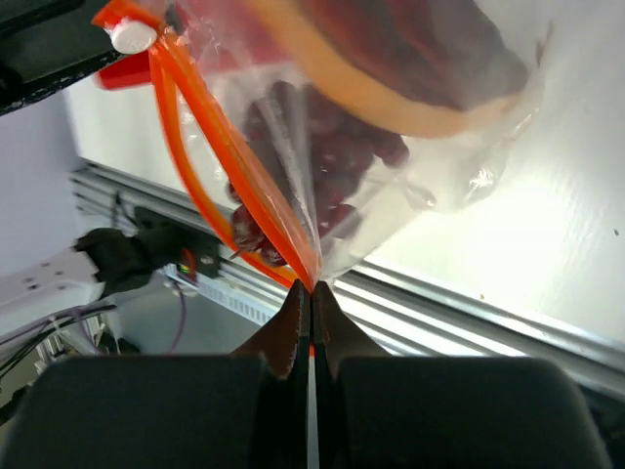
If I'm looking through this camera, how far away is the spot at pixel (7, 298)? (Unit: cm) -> Maybe 41.1 cm.
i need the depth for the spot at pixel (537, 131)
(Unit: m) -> Close to 0.287 m.
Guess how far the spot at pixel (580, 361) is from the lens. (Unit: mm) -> I'd estimate 330 mm.
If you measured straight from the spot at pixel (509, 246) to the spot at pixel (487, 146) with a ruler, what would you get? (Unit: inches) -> The distance is about 3.5 in.
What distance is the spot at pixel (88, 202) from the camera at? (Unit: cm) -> The camera is 74.1 cm from the spot at pixel (88, 202).
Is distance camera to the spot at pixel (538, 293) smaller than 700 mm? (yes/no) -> Yes.
